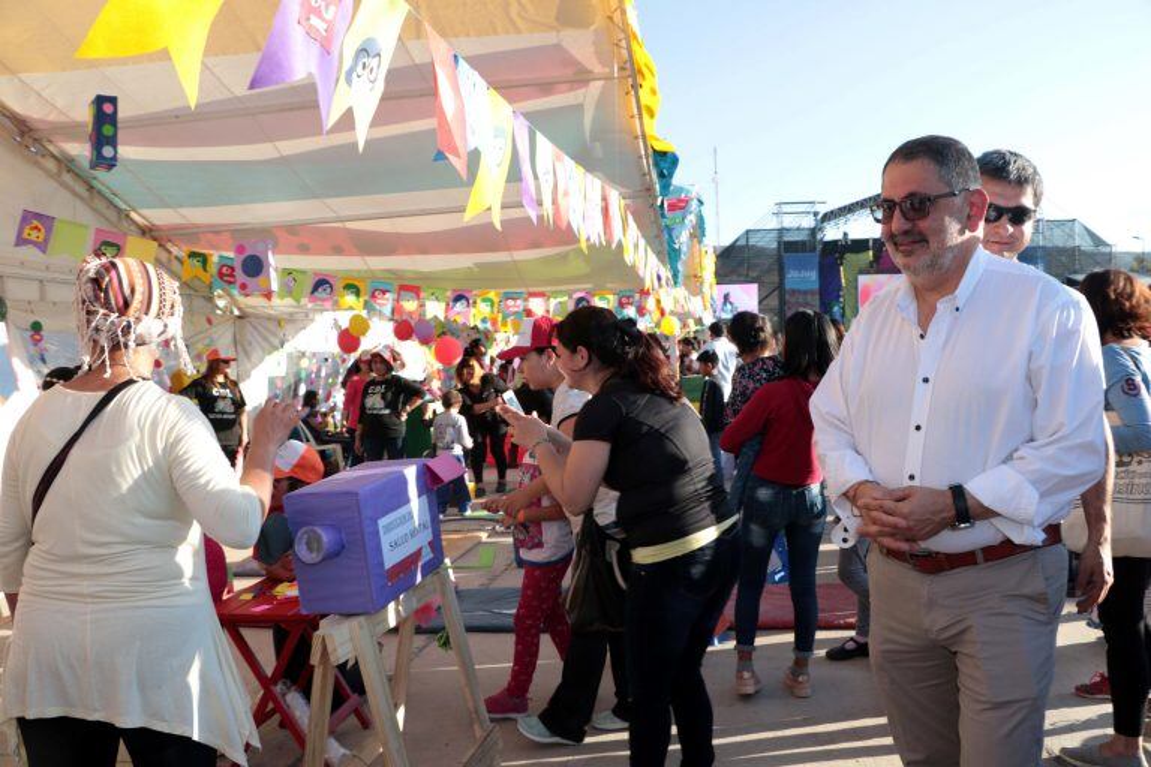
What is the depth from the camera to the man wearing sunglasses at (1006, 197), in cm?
266.6
